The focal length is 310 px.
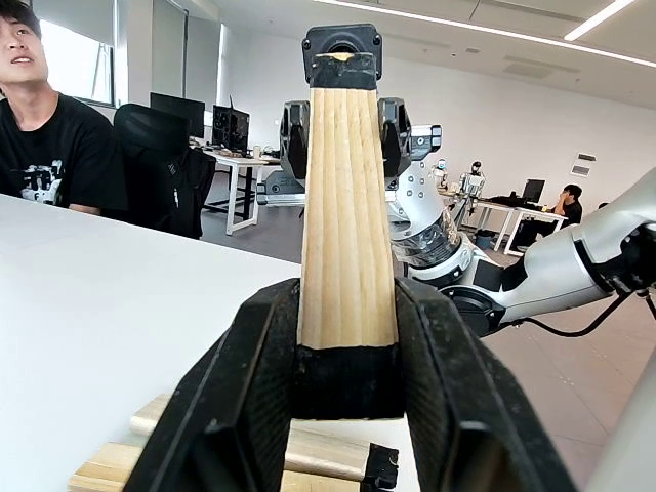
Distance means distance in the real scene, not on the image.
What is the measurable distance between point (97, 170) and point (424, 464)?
3.865 ft

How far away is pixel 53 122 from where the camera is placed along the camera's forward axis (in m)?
0.882

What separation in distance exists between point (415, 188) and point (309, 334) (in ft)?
0.715

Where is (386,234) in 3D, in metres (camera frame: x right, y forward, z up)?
(0.016, 0.100, 0.010)

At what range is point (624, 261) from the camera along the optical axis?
267 mm

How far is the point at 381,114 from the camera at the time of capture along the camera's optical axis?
12.6cm

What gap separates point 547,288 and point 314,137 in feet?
0.976

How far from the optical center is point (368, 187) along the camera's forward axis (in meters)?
0.109

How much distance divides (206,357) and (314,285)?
3.7cm

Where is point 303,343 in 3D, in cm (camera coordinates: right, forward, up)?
(-0.9, 8.4, -2.1)

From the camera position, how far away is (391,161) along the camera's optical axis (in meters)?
0.138

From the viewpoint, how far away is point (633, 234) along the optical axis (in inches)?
10.30

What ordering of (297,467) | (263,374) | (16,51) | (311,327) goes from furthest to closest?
(16,51)
(297,467)
(311,327)
(263,374)

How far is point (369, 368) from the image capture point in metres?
0.082

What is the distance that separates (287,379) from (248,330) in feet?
0.060

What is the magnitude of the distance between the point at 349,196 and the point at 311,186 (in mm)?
15

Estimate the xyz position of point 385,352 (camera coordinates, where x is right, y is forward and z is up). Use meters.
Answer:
(0.013, 0.083, -0.023)

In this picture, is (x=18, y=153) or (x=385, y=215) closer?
(x=385, y=215)

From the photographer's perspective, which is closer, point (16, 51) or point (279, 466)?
point (279, 466)

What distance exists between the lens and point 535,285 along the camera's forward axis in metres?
0.317

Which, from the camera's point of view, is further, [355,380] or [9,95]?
[9,95]

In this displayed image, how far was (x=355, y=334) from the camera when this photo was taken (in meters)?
0.084

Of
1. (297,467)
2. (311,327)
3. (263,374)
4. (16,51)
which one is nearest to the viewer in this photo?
(263,374)
